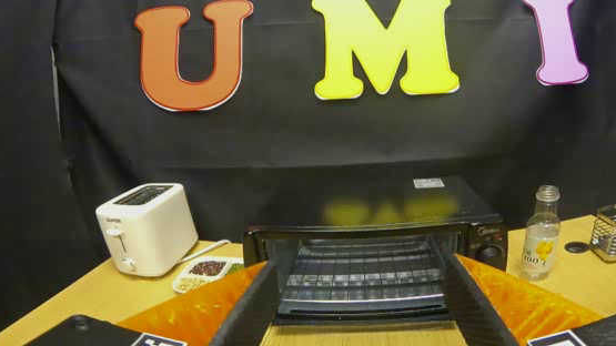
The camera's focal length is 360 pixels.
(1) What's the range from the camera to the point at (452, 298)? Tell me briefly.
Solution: The point at (452, 298) sits 13.2 cm from the camera.
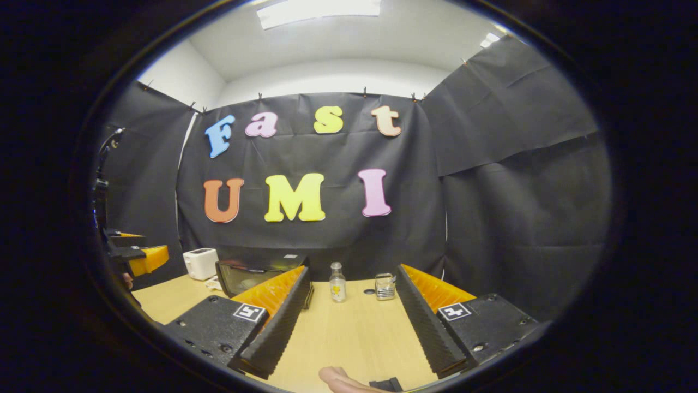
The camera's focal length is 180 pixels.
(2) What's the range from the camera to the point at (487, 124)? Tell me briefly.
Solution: The point at (487, 124) sits 61.3 cm from the camera.
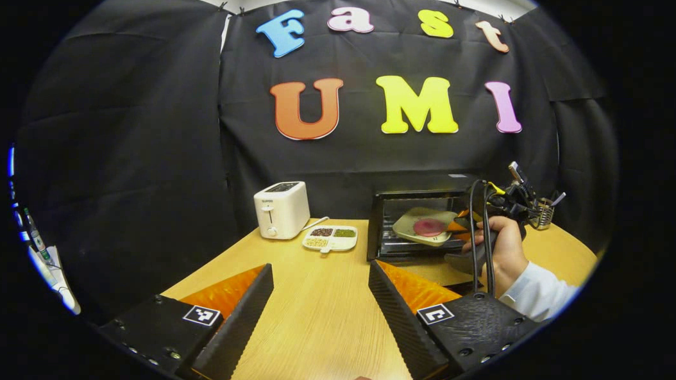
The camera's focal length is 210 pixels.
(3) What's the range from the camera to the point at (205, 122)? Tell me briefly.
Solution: The point at (205, 122) sits 62.8 cm from the camera.
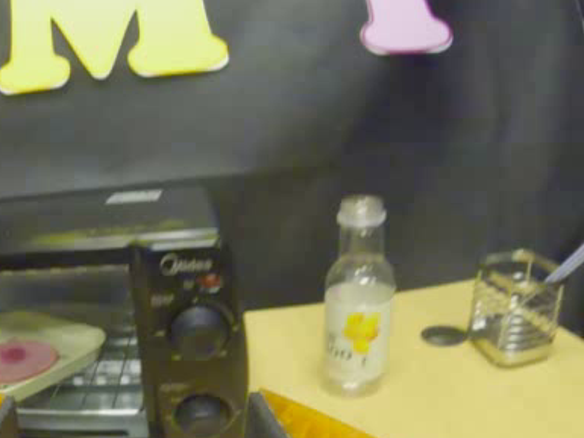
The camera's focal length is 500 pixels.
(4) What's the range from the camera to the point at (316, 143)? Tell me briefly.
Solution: The point at (316, 143) sits 74.7 cm from the camera.
